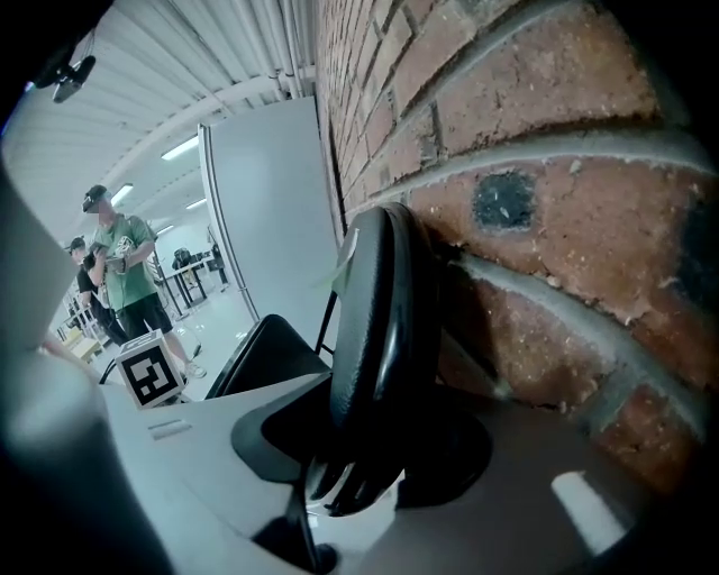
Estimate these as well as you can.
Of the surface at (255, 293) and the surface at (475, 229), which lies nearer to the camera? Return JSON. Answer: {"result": "surface at (475, 229)"}
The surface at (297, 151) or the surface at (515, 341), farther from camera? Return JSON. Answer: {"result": "surface at (297, 151)"}
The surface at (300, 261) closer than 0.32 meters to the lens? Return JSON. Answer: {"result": false}
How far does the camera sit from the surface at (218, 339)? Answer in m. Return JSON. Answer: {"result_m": 1.674}
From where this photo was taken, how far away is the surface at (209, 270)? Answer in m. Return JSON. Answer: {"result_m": 3.188}
